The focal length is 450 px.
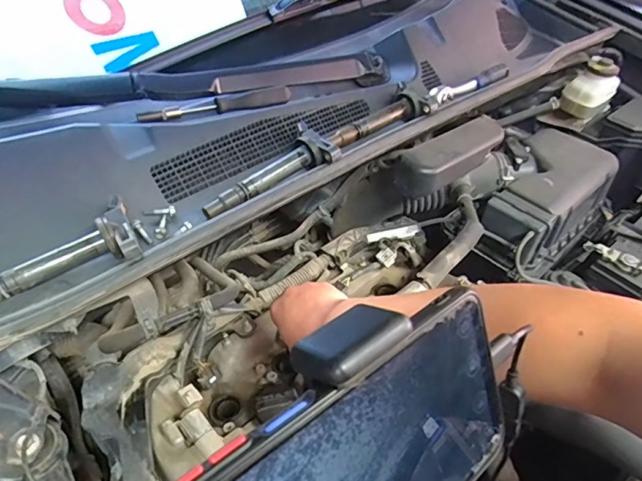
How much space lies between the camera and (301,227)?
81.6 cm

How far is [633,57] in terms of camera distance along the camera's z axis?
1008mm

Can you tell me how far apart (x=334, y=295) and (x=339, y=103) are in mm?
274

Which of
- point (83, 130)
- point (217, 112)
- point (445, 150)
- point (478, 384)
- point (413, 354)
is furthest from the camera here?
point (445, 150)

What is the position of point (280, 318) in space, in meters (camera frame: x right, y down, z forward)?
(-0.046, 0.087, 0.508)

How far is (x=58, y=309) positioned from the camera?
0.378 metres

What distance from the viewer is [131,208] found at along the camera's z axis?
0.474 meters

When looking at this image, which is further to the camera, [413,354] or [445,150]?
[445,150]

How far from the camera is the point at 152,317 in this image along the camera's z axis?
47.5cm

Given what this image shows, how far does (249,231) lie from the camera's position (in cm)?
100.1

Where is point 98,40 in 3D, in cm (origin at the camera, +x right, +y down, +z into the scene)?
(-61.9, -55.6, 126.1)

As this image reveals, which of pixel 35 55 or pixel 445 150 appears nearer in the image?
pixel 445 150

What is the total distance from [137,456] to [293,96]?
484mm

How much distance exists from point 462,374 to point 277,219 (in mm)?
883

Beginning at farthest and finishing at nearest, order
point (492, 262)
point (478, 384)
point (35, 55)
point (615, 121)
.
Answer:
point (35, 55)
point (615, 121)
point (492, 262)
point (478, 384)

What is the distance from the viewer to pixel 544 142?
894 millimetres

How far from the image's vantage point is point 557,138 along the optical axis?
928 mm

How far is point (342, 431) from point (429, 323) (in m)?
0.046

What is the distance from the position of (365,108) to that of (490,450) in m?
0.528

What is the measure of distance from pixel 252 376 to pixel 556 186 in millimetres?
598

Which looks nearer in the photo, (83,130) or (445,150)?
(83,130)

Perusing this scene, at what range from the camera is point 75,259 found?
0.417 meters

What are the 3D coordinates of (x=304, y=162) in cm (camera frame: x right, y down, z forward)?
(-2.0, -9.1, 53.2)
